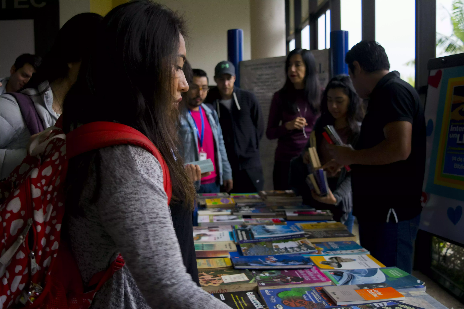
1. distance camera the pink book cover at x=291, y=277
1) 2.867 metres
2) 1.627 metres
2)
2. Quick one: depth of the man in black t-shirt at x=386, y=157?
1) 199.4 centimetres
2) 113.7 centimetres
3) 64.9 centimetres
1)
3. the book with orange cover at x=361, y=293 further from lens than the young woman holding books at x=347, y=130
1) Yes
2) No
2)
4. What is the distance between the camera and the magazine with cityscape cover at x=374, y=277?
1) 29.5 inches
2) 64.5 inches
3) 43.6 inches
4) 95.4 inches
2)
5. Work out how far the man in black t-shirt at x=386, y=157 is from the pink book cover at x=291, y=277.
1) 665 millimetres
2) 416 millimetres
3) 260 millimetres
1)
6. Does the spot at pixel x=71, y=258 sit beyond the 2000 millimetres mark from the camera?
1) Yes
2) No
2)
